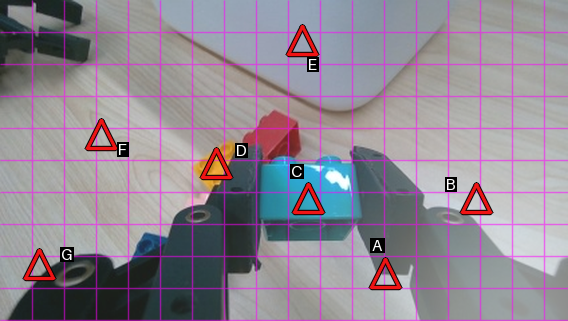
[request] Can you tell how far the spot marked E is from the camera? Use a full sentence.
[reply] Seen from the camera, the spot marked E lies at a depth of 7 inches.
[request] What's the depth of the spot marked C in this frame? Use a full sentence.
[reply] The distance between the camera and the spot marked C comes out to 4 inches.
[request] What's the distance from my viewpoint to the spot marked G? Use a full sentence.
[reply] The range from the camera to the spot marked G is 7 inches.
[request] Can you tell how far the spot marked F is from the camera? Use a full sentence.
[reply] The range from the camera to the spot marked F is 9 inches.
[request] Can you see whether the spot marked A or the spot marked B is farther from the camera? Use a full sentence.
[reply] Of the spot marked A and the spot marked B, the more remote from the camera is the spot marked B.
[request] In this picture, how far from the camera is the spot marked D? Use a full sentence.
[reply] Seen from the camera, the spot marked D lies at a depth of 7 inches.
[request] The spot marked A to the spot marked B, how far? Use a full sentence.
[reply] The distance separating the spot marked A and the spot marked B is roughly 5 inches.
